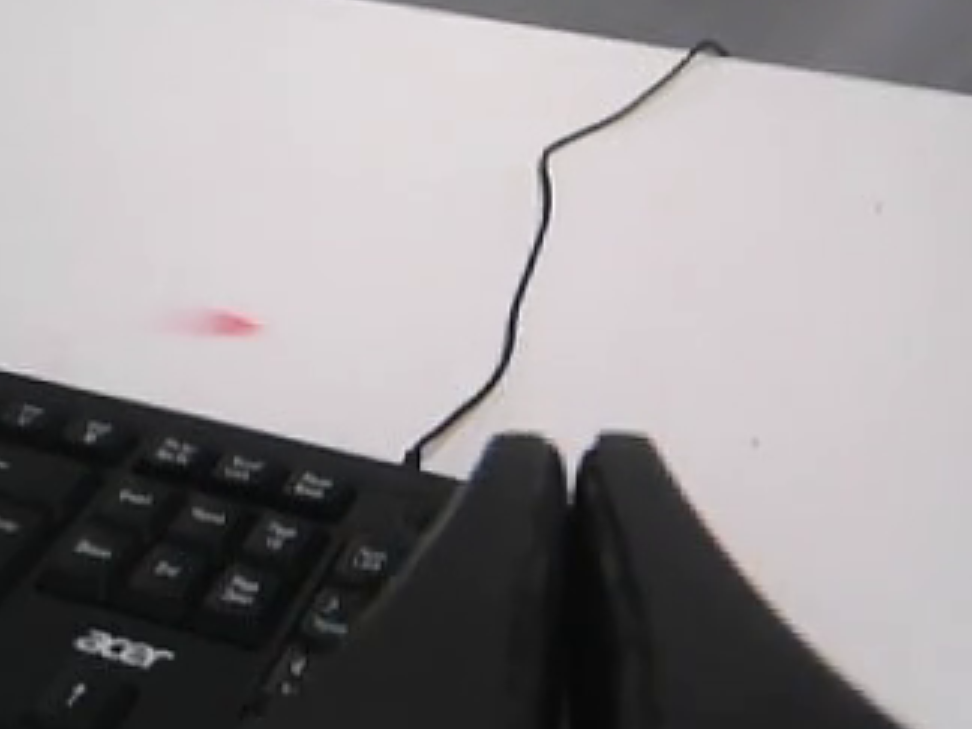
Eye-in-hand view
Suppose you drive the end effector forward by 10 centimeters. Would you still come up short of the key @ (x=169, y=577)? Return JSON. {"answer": true}
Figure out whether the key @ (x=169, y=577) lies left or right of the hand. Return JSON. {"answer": "left"}
